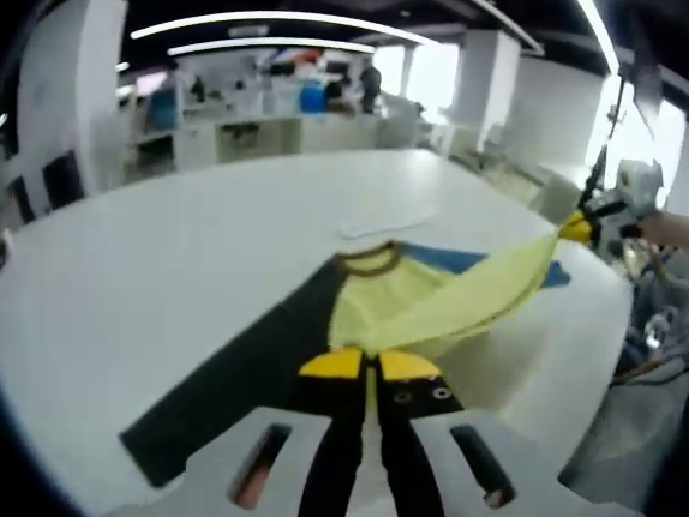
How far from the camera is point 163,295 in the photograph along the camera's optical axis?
0.357 m

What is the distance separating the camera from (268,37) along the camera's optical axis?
3.871 m

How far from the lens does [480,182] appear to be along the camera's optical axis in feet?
2.981

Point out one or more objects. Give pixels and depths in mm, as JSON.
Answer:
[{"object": "white tabletop", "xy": [154, 274], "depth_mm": 391}, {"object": "dark panel", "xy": [233, 376], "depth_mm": 277}]

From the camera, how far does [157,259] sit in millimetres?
423

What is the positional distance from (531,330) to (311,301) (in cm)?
38.0

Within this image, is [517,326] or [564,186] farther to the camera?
[564,186]

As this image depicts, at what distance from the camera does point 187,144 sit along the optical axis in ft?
5.513

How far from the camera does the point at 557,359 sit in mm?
293

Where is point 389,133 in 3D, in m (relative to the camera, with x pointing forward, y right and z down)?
(2.377, 0.446, -1.280)

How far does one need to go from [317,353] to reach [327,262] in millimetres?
180

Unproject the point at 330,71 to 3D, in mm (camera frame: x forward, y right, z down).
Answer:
(3984, -352, -3597)

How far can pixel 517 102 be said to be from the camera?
122.48 inches

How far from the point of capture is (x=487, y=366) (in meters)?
0.301

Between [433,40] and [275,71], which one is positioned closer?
[433,40]

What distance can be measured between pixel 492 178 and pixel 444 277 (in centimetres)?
359.4

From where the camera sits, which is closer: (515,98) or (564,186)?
(564,186)

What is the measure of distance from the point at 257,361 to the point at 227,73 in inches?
250.20
